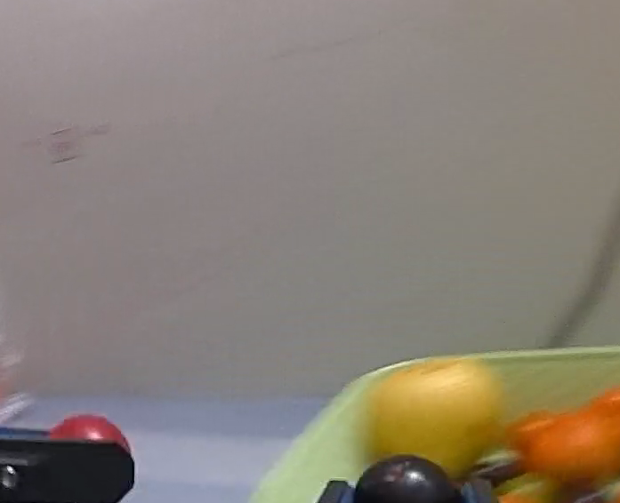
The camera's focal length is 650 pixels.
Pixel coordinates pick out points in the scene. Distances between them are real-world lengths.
Query: distance from the point at [476, 253] to the point at [104, 198]?
Result: 11.3 inches
Query: How far does the point at [565, 33] lie from the point of view of this shot?
Result: 13.8 inches
Query: How much is the distance from the point at [320, 92] to the point at [476, 137]?
Result: 4.1 inches
Query: Which is farther out, the point at [104, 198] or the point at [320, 92]?
Result: the point at [104, 198]
Query: Which is nearer to us in this shot, the point at [100, 320] or the point at [476, 253]?
Result: the point at [476, 253]
